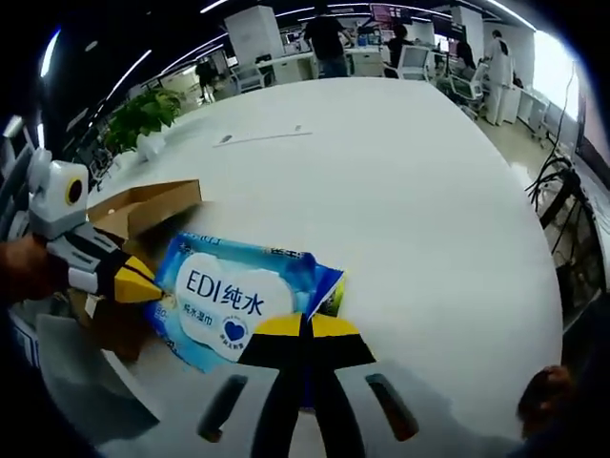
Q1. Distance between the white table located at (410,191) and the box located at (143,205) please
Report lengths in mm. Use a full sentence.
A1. distance from the white table located at (410,191) to the box located at (143,205) is roughly 358 millimeters

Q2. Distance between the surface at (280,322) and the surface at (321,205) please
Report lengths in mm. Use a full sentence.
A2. distance from the surface at (280,322) to the surface at (321,205) is roughly 189 millimeters

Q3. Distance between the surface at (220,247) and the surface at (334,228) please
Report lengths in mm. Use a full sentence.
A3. distance from the surface at (220,247) to the surface at (334,228) is roughly 136 millimeters

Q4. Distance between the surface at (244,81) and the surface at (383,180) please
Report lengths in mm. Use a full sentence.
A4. distance from the surface at (244,81) to the surface at (383,180) is roughly 3445 millimeters

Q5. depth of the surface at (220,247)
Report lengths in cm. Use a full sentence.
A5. Looking through the camera, the surface at (220,247) is about 15.1 centimeters away.

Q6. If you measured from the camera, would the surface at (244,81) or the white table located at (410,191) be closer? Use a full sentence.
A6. Comparing the surface at (244,81) and the white table located at (410,191), the smaller distance from the camera belongs to the white table located at (410,191).

